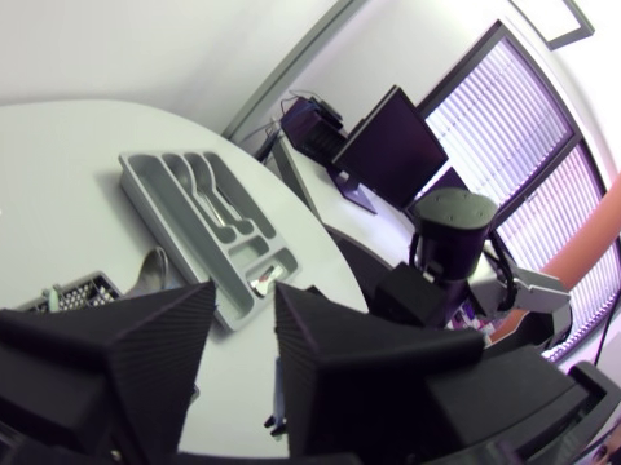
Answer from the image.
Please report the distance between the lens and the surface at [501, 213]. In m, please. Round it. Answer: It's about 2.19 metres away.
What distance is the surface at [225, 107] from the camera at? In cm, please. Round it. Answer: Somewhere near 117 centimetres.
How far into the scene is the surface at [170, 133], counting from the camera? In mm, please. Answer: 669 millimetres.
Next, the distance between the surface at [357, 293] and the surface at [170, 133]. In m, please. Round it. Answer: About 0.69 metres.
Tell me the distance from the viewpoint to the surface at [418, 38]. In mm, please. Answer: Depth: 1714 millimetres.
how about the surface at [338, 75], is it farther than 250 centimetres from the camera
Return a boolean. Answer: false
